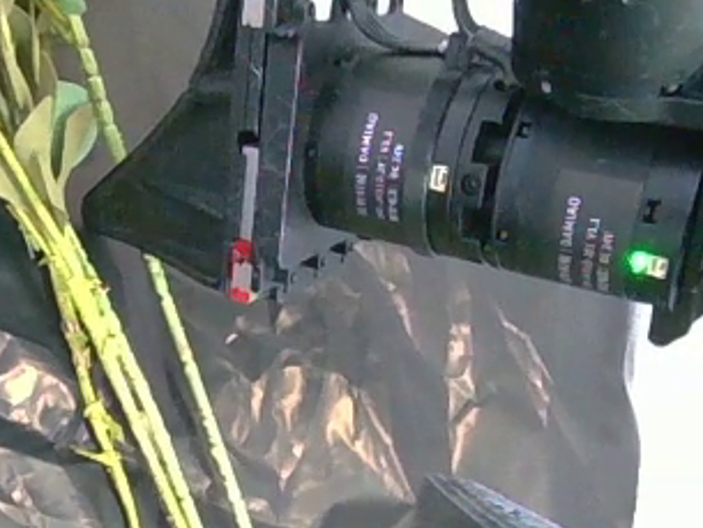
does the spot at column 104, row 5 exceed 100 cm in distance from the camera
Return a boolean.
False
Does the camera see the spot at column 296, row 100 from a shorter distance than the spot at column 577, row 383? Return a boolean.
True
Work out how far the spot at column 273, row 499 is from the camera's viewpoint.
40.4 cm
how much further is the spot at column 107, row 432 than the spot at column 240, row 155 from the cam
5.7 cm
At what distance from the camera does the spot at column 379, row 95 appear?
28.5 cm
Tell me the distance between the spot at column 296, row 100 and the spot at column 104, row 5.
17.0 cm
what's the real distance the spot at column 379, row 95 to the spot at column 107, row 432
16.2 cm
